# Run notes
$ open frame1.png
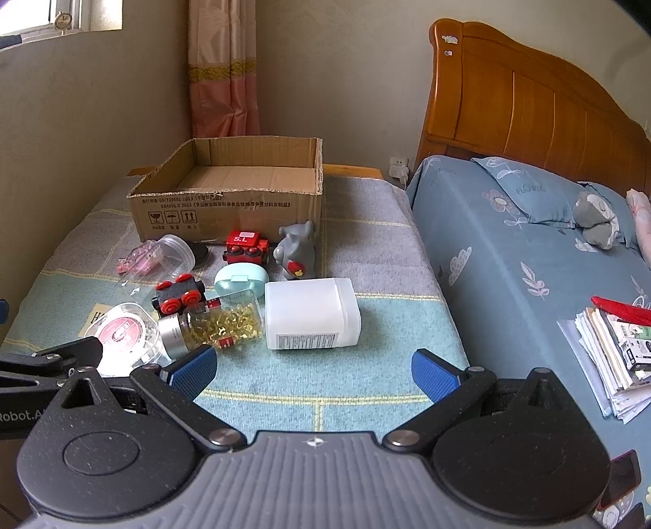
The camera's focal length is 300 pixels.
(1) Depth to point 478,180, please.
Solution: 92.5 cm.
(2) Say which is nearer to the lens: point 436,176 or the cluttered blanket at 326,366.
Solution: The cluttered blanket at 326,366.
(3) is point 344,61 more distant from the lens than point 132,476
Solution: Yes.
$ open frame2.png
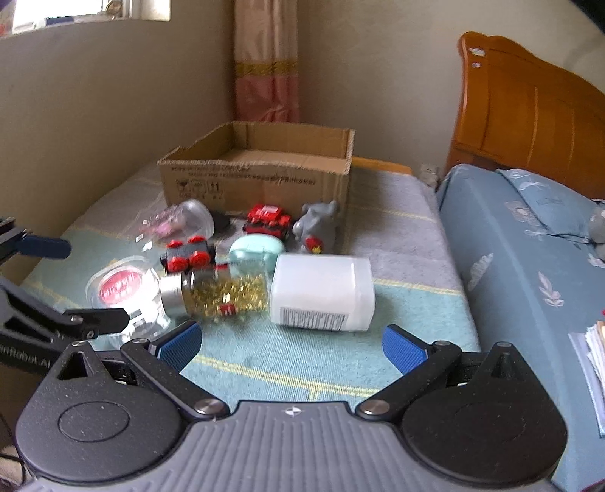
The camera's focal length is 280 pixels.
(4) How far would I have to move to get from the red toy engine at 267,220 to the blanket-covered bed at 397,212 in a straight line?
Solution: 20.3 cm.
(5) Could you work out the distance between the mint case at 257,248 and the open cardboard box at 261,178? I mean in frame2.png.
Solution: 9.2 cm.
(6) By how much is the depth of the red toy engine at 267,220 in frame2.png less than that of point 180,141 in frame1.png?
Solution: 58.4 cm.
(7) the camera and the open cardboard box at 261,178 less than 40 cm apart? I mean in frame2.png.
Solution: Yes.
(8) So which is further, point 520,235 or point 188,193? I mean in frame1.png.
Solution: Point 520,235.
